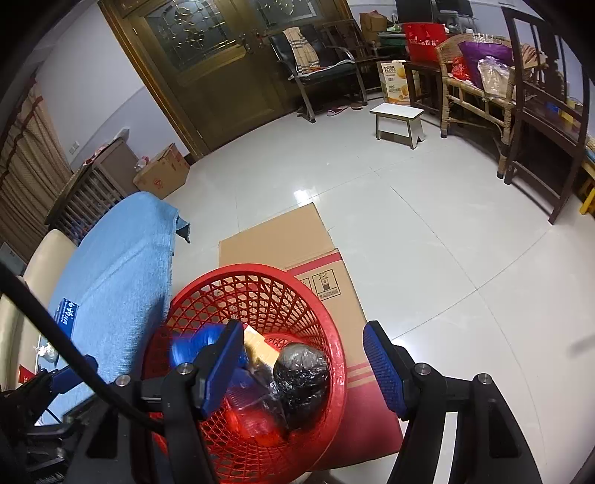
Which is more close to camera, the spot at column 124, row 221 or the spot at column 463, row 366?
Answer: the spot at column 124, row 221
please estimate depth for the spot at column 391, row 96
Answer: 149.7 cm
Please report the distance between the lens and the spot at column 410, row 168.
Answer: 105.5 cm
With the spot at column 279, row 422 as zero, what's the depth of the spot at column 470, row 166?
Answer: 70.8 cm
